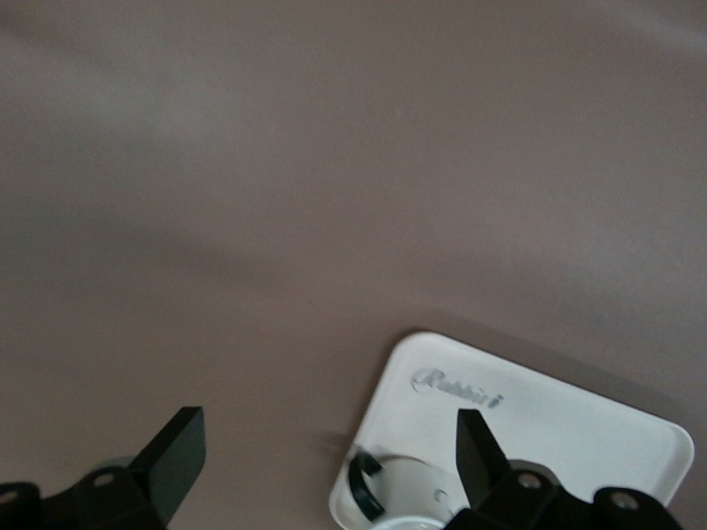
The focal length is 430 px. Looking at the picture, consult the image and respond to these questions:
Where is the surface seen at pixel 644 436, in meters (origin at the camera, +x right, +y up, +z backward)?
(0.277, -0.161, -0.409)

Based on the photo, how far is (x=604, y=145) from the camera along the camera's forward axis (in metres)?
0.366

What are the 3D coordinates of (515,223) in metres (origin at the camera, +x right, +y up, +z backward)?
(0.140, 0.041, -0.378)

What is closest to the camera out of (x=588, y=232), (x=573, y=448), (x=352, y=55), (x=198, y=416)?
(x=198, y=416)

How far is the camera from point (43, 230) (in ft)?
1.250

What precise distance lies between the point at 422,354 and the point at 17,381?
38.5 cm

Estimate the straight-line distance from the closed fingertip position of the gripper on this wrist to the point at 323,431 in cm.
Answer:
26.5

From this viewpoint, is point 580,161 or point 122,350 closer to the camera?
point 580,161

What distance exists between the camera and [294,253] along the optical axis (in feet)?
1.259

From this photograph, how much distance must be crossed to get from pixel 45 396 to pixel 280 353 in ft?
0.758

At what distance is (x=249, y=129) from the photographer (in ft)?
1.201

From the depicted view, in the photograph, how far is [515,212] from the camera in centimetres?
37.7

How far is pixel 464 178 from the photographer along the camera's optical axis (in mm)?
372

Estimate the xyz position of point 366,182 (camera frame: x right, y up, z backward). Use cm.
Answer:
(0.8, 7.6, -37.3)

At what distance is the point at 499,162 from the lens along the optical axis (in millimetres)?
370

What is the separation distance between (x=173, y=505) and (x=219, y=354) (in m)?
0.281

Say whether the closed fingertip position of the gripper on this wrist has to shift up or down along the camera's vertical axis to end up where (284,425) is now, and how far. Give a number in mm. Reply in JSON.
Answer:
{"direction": "down", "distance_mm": 88}

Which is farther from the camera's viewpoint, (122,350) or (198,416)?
(122,350)

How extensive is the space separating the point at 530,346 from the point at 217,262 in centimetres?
29.8

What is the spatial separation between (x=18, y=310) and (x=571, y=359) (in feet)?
1.696

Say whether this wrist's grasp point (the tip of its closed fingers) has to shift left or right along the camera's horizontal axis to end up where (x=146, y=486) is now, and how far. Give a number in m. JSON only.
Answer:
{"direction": "left", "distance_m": 0.045}

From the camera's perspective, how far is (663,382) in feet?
1.317

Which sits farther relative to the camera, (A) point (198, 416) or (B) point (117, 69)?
(B) point (117, 69)

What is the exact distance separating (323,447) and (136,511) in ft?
1.151

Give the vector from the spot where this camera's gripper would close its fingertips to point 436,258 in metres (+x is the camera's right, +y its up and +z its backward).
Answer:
(0.082, 0.072, -0.220)

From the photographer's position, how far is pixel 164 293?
1.280 ft

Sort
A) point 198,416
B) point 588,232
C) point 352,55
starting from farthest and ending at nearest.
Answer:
point 588,232 > point 352,55 > point 198,416
